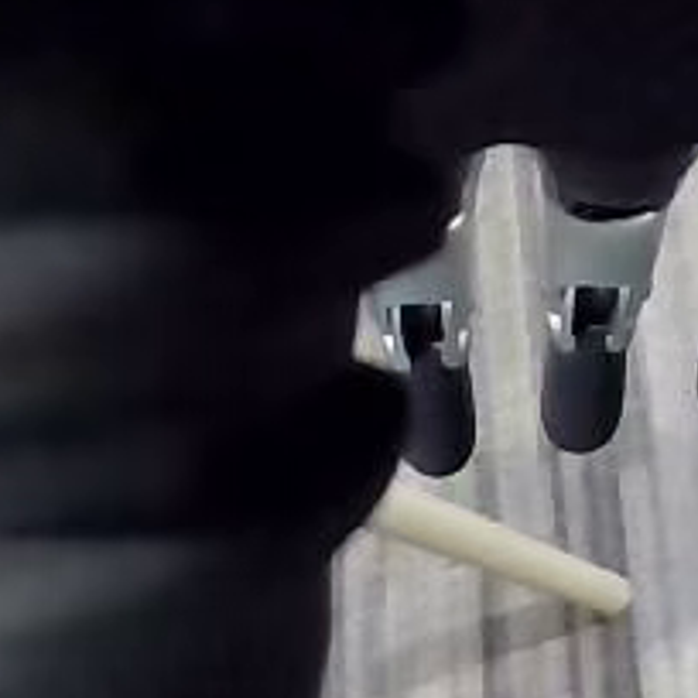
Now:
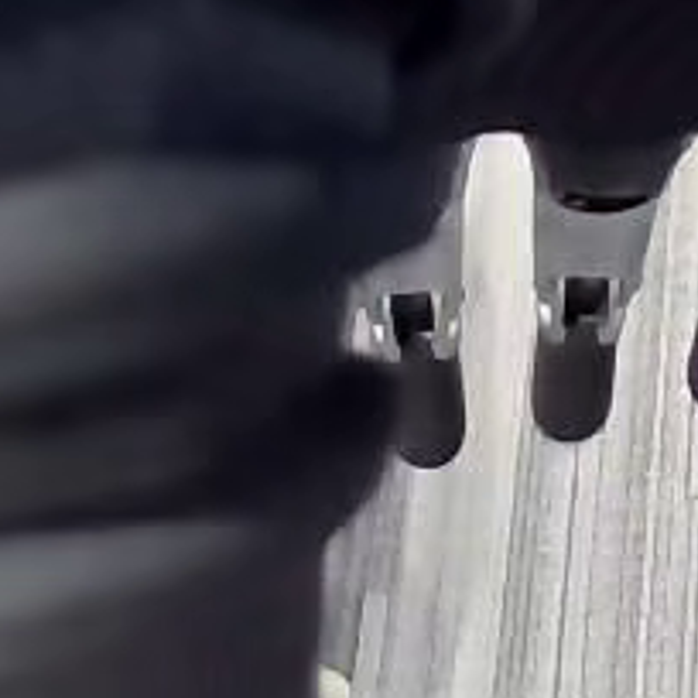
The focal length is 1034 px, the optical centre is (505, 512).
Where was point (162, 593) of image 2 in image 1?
on the gripper
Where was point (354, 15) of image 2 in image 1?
on the gripper
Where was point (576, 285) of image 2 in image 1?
on the gripper
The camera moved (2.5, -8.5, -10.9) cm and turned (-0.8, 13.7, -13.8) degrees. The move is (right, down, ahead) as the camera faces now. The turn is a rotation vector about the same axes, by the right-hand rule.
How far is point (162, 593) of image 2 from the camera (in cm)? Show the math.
Same point in image 1: it moves with the camera, so can't triangulate
Depth by eye ≈ 5.8 cm
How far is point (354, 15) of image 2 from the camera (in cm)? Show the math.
Same point in image 1: it moves with the camera, so can't triangulate
Depth by eye ≈ 5.3 cm
